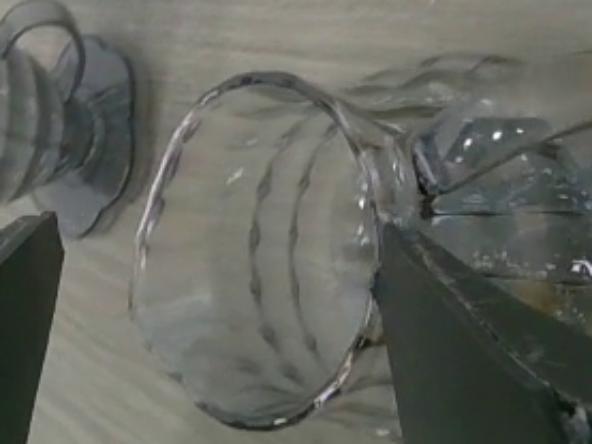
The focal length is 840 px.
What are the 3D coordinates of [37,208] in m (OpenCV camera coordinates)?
(-0.137, -0.007, 0.434)

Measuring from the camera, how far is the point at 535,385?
8.2 cm

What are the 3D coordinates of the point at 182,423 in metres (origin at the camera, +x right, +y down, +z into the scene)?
(-0.046, 0.080, 0.342)

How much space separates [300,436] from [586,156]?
16.1 cm

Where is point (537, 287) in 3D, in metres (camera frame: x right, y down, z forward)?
(0.051, 0.014, 0.185)

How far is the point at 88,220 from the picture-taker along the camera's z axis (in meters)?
0.387

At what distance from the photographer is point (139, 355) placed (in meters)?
0.365

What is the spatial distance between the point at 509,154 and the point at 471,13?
102 mm

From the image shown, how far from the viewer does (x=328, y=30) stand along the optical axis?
29.6 centimetres

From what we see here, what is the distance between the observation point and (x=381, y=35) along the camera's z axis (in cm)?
27.9

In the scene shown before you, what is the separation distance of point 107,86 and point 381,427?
191mm

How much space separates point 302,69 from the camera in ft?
0.997

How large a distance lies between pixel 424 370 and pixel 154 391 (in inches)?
9.95

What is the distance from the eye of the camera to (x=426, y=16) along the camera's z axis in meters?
0.267

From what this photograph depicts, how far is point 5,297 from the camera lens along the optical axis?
0.116 m

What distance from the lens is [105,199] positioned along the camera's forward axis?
375mm
